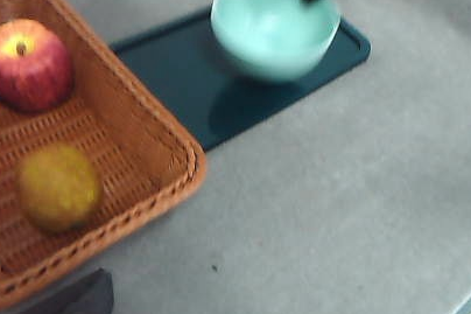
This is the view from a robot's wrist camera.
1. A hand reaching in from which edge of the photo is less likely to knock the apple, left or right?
right
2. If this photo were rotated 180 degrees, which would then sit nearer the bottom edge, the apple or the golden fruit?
the apple
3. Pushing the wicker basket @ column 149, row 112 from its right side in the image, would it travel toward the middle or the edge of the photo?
the edge
